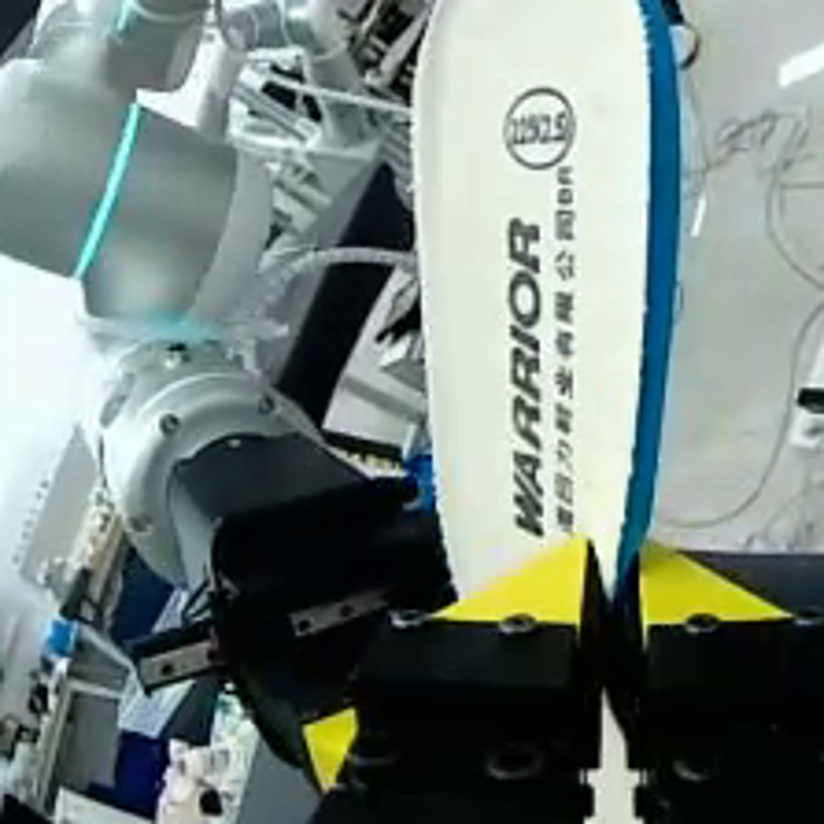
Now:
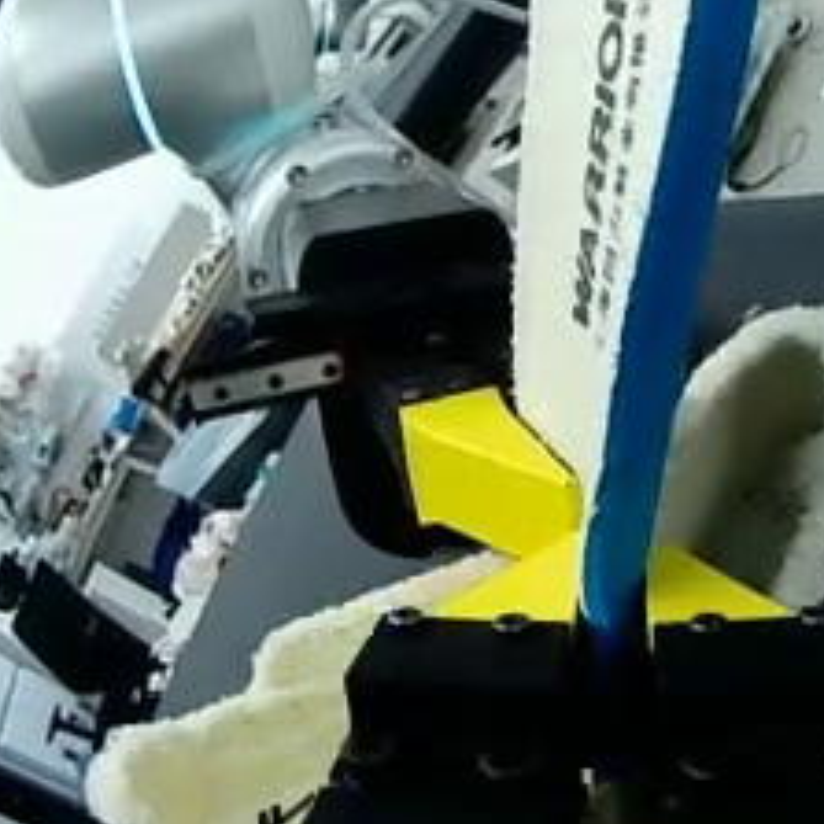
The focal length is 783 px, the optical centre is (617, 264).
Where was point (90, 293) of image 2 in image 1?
[3, 518]
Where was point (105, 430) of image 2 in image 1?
[42, 655]
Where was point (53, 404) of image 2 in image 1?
out of view
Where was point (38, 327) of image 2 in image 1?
out of view
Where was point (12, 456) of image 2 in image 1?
out of view
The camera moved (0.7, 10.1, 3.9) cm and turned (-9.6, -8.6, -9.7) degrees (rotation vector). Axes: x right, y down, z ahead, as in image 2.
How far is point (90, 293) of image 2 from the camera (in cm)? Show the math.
In image 1: (3, 518)
Lens distortion: too large to triangulate
Depth by eye: about 376.9 cm
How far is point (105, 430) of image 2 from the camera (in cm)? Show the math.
In image 1: (42, 655)
Lens distortion: too large to triangulate
Depth by eye: about 372.6 cm
